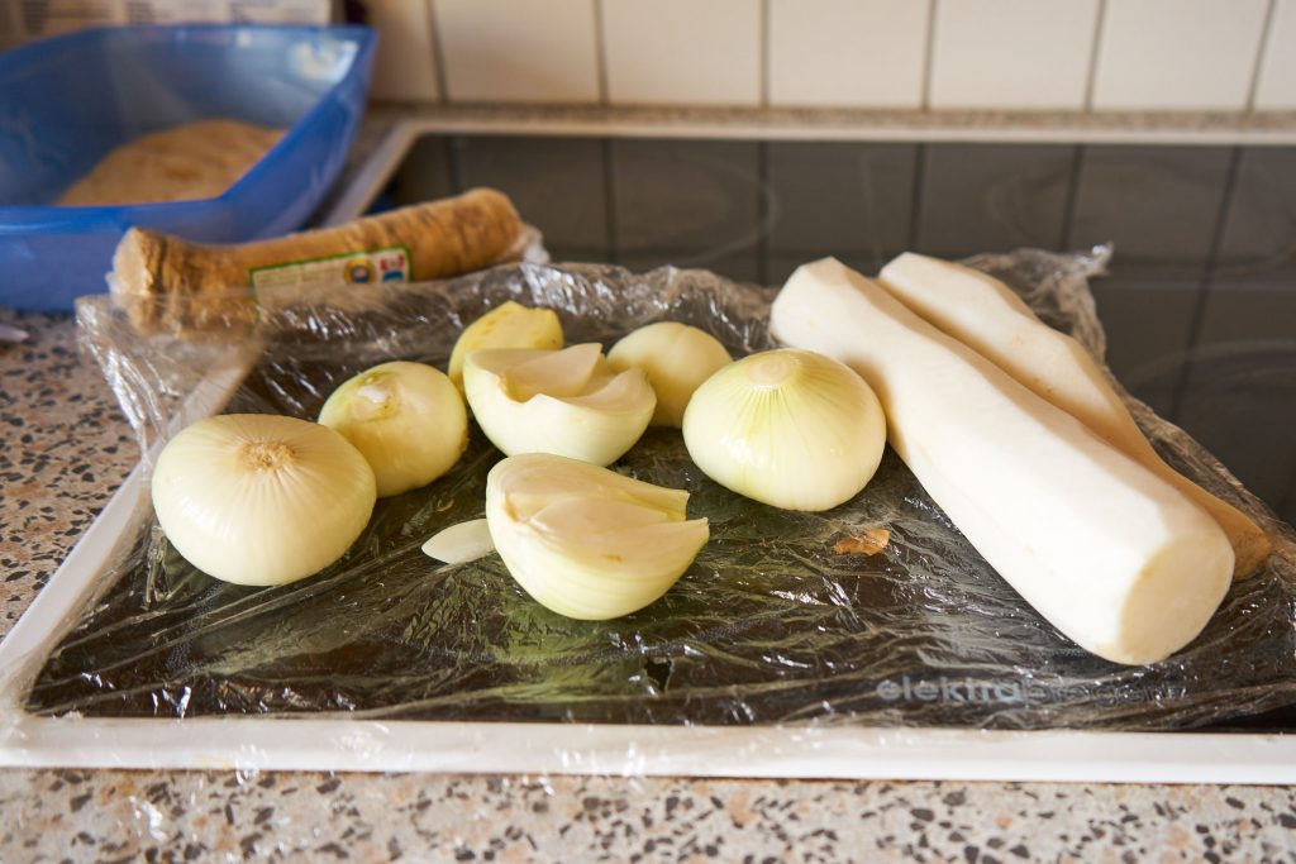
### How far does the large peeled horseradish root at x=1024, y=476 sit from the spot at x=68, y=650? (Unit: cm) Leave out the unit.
32.6

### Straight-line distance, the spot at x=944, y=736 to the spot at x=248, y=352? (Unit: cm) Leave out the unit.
34.3

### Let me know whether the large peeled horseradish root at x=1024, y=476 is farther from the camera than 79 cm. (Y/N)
N

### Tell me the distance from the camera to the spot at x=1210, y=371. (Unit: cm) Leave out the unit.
70.5

